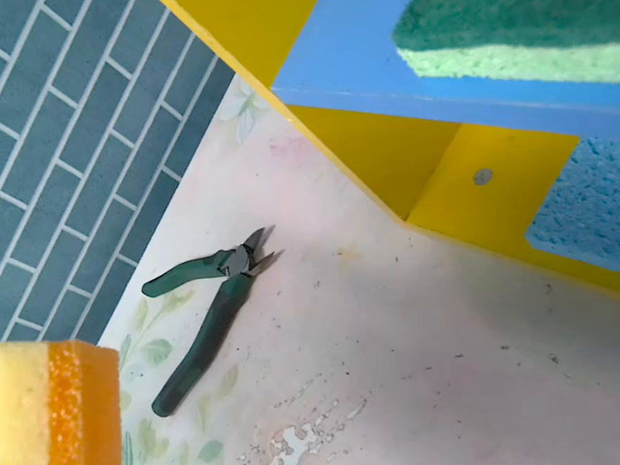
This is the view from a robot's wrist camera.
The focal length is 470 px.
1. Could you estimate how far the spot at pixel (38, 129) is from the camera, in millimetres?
501 mm
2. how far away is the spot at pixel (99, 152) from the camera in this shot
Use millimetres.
555 mm
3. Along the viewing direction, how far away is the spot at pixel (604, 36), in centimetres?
12.6 cm
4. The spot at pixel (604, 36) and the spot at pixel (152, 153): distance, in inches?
21.5 in
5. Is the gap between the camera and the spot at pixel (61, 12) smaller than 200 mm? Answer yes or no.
no
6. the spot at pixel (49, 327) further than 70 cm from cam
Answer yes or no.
no
